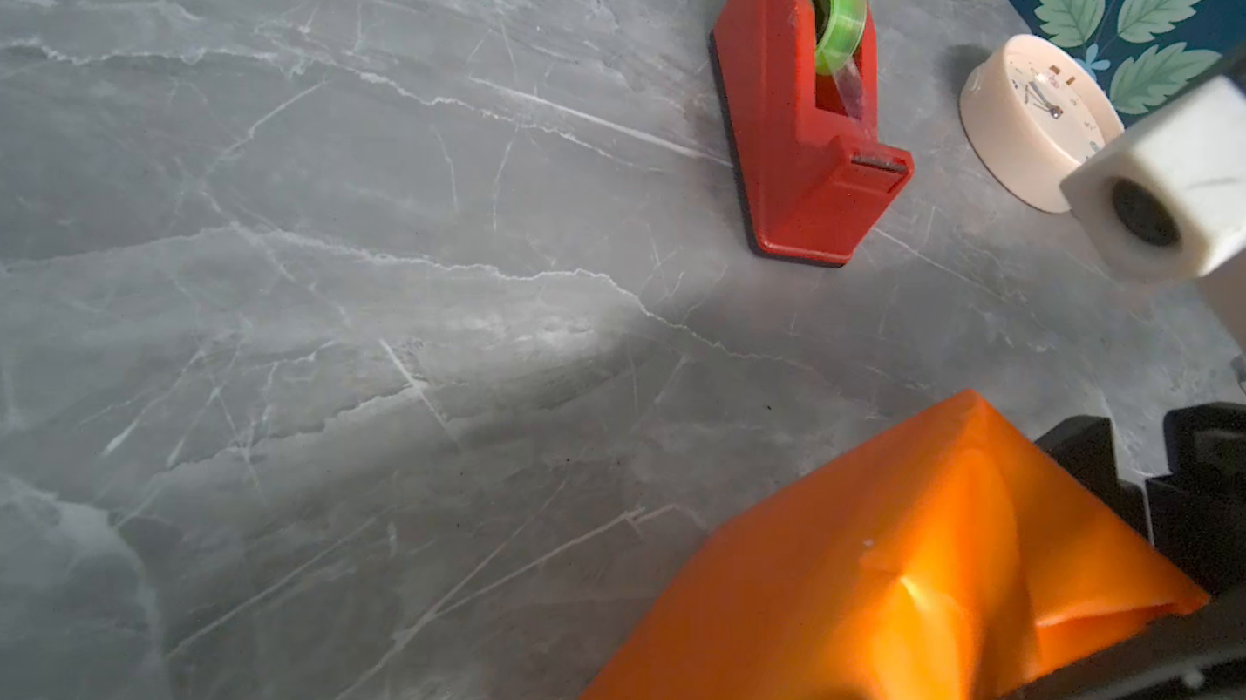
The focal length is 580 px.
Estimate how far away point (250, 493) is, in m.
0.192
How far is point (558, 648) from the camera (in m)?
0.210
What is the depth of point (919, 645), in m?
0.106
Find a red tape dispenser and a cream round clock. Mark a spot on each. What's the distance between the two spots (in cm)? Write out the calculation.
Red tape dispenser: pixel (820, 179), depth ≈ 27.1 cm
Cream round clock: pixel (1040, 120), depth ≈ 42.1 cm
Gap across the image ≈ 22.6 cm
Depth gap = 42.1 − 27.1 = 15.0 cm
Distance = √(gap across the image² + depth gap²) = √(22.6² + 15.0²) = 27.1 cm
